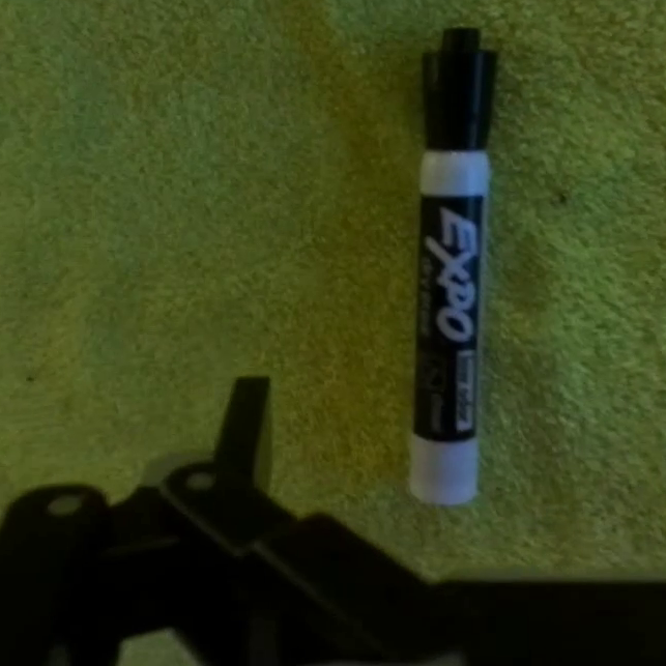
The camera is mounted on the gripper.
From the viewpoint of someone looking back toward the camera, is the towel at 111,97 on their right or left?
right
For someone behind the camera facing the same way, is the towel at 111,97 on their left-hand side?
yes
